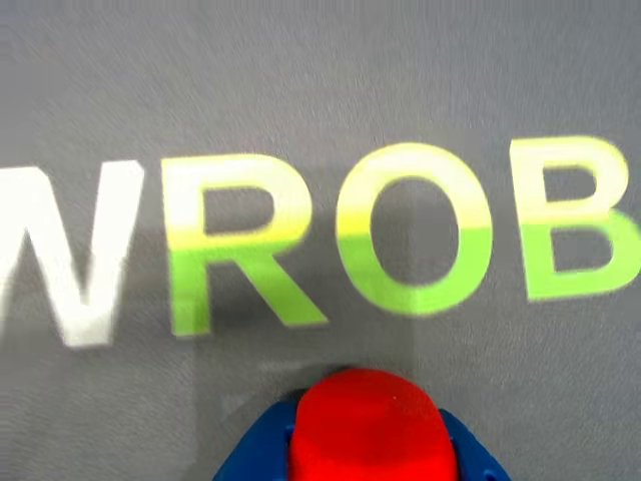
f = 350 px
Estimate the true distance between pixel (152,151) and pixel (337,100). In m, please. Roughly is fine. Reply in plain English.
Pixel (337,100) lies at a distance from pixel (152,151) of about 0.06 m.

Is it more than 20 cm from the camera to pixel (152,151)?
no

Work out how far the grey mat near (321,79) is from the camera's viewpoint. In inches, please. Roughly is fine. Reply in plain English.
The grey mat near (321,79) has a depth from the camera of 4 in.

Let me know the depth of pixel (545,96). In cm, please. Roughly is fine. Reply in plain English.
From the lens, pixel (545,96) is about 12 cm away.

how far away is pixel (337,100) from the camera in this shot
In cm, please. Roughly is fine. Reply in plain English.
In this image, the depth of pixel (337,100) is roughly 11 cm.

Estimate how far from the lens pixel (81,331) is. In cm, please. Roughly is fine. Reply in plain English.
Pixel (81,331) lies at roughly 10 cm from the camera.

